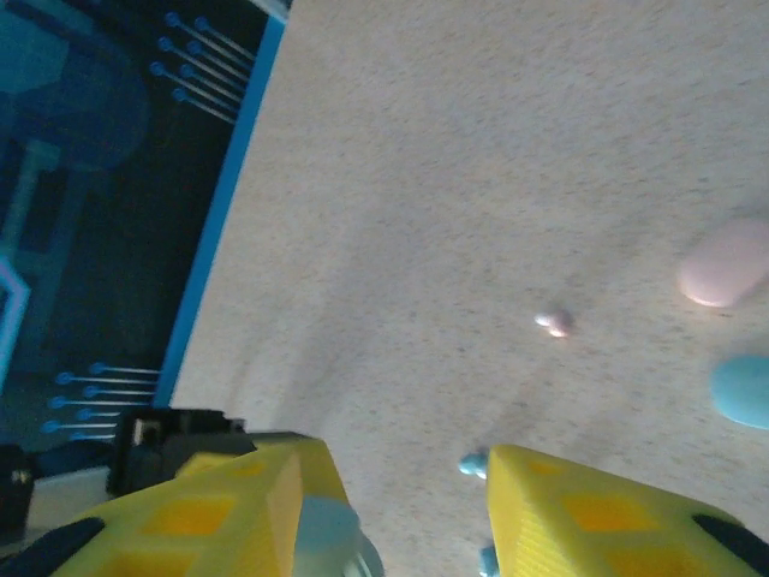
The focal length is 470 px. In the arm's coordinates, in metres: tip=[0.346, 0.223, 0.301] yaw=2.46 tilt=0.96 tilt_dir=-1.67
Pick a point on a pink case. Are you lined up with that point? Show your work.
Pink case: pixel (727, 265)
Where the gripper would land if lowered vertically: (661, 440)
Gap right in the image ≈ 0.056 m
Gap up in the image ≈ 0.102 m
Image right, in the arm's axes = (cos(yaw), sin(yaw)) = (cos(2.46), sin(2.46)) = (-0.777, 0.630)
Image up, in the arm's axes = (-sin(yaw), cos(yaw)) = (-0.630, -0.777)
Move = gap right × image right + gap up × image up = 0.056 × (-0.777, 0.630) + 0.102 × (-0.630, -0.777) = (-0.108, -0.044) m
Target = tip + move = (0.346, 0.223) + (-0.108, -0.044) = (0.238, 0.179) m
Length of the move = √((-0.108)² + (-0.044)²) = 0.117 m
Lined up (within 0.02 m)? 0.117 ≥ 0.02, so no
